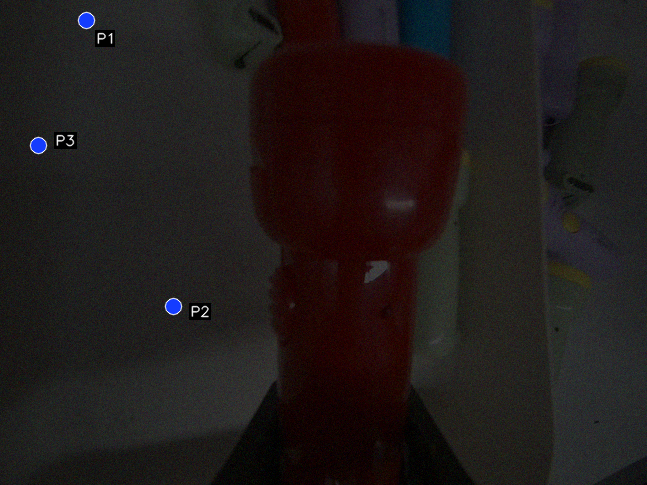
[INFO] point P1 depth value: 15 cm
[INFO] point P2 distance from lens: 16 cm
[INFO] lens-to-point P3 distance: 14 cm
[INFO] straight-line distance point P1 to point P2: 15 cm
